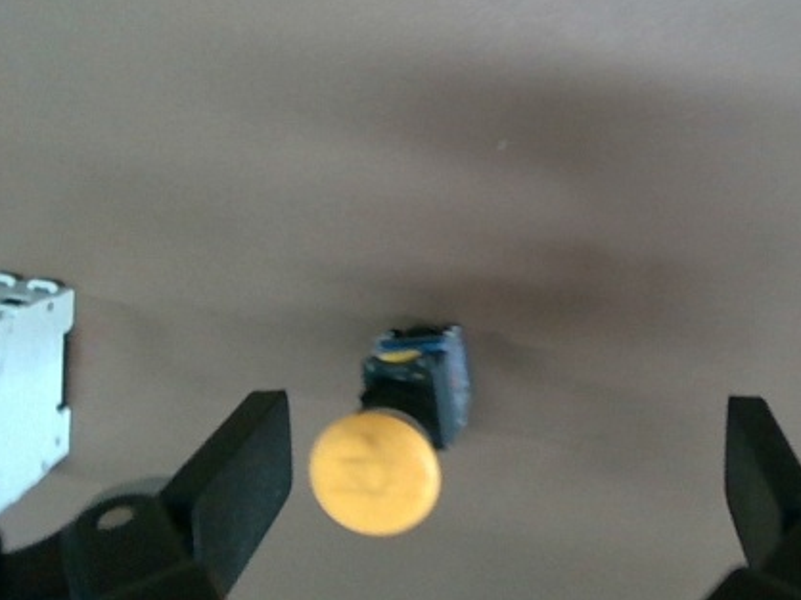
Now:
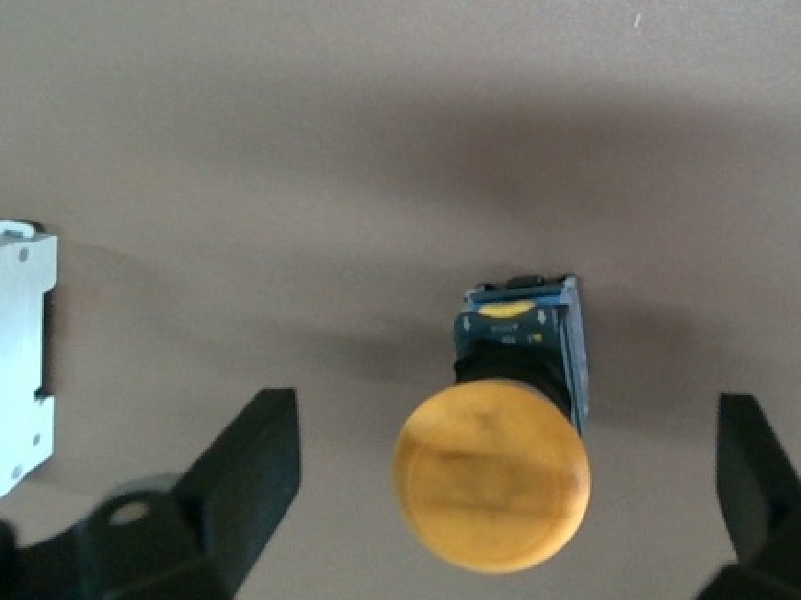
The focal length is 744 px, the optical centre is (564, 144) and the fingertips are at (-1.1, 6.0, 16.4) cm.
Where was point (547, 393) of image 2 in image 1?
[418, 419]
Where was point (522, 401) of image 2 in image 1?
[393, 427]
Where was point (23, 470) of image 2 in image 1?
[48, 464]
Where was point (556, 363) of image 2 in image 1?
[430, 395]
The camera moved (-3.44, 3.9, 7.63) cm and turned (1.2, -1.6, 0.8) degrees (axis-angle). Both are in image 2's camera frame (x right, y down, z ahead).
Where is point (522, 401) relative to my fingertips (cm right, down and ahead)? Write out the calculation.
In image 1: (393, 427)
Lens distortion: small
Corrected for the turn = (393, 427) rotated by (-1.2, 1.6, -0.8) degrees = (417, 445)
Disparity in x = 417 − 522 = -105 px
Pixels from centre = 417 − 564 = -147 px
Depth = (focal length × move right − pixels from centre × move ahead) / disparity = (744 × (-3.44) − (-147) × 7.63) / (-105) = (-2559.36 − (-1121.61)) / (-105) = -1437.75 / (-105) = 13.7 cm
Right of the camera = (x − centre x) × depth / focal length = (522 − 564) × 13.7 / 744 = -0.8 cm
Down from the camera = (y − centre y) × depth / focal length = (401 − 144) × 13.7 / 744 = 4.7 cm
Offset = (right, down, depth) − fingertips = (-0.8, 4.7, 13.7) − (-1.1, 6.0, 16.4) = (0.3, -1.3, -2.7) cm
If I closed now, would that point be between the fingertips? maybe
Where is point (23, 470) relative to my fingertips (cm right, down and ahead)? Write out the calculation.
In image 1: (48, 464)
Lens distortion: small
Corrected for the turn = (48, 464) rotated by (-1.2, 1.6, -0.8) degrees = (78, 483)
Disparity in x = 78 − 23 = 55 px
Pixels from centre = 78 − 564 = -486 px
Depth = (focal length × move right − pixels from centre × move ahead) / disparity = (744 × (-3.44) − (-486) × 7.63) / 55 = (-2559.36 − (-3708.18)) / 55 = 1148.82 / 55 = 20.9 cm
Right of the camera ≈ -15.4 cm
Down from the camera ≈ 9.3 cm
Offset = (right, down, depth) − fingertips = (-15.4, 9.3, 20.9) − (-1.1, 6.0, 16.4) = (-14.3, 3.3, 4.5) cm
If I closed now, would that point be between the fingertips? no
